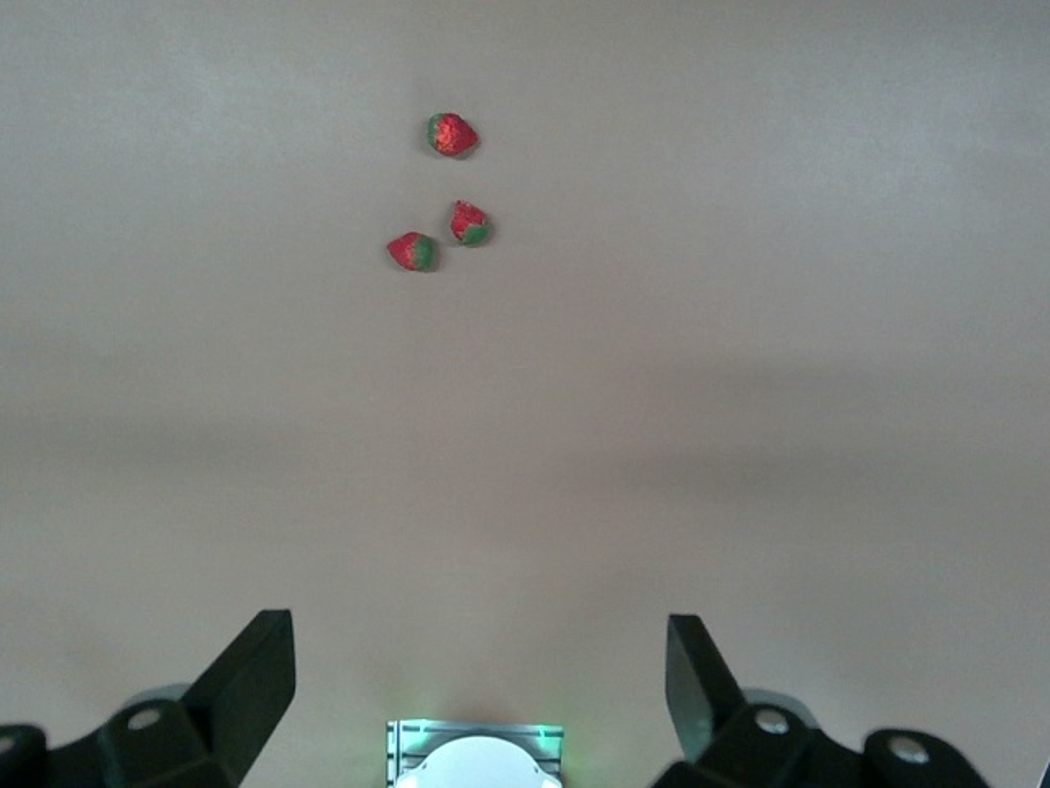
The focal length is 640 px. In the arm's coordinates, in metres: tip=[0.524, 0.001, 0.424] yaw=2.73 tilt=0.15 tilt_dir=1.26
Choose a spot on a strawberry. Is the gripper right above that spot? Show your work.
Strawberry: at (410, 250)
Going straight down, the gripper lands at: (504, 338)
Gap right in the image ≈ -0.077 m
Gap up in the image ≈ 0.079 m
Image right, in the arm's axes = (cos(yaw), sin(yaw)) = (cos(2.73), sin(2.73)) = (-0.916, 0.400)
Image up, in the arm's axes = (-sin(yaw), cos(yaw)) = (-0.400, -0.916)
Move = gap right × image right + gap up × image up = -0.077 × (-0.916, 0.400) + 0.079 × (-0.400, -0.916) = (0.039, -0.103) m
New position = tip + move = (0.524, 0.001) + (0.039, -0.103) = (0.563, -0.102) m
Distance to move = √(0.039² + (-0.103)²) = 0.110 m
Lined up (within 0.02 m)? 0.110 ≥ 0.02, so no
